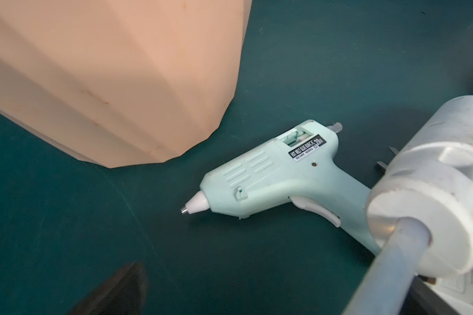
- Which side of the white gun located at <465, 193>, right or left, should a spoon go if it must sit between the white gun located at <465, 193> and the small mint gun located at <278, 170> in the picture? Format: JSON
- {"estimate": "left"}
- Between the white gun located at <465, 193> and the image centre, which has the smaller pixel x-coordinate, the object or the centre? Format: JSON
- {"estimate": "the centre"}
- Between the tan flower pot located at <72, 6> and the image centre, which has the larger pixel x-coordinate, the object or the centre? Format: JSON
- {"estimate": "the centre"}
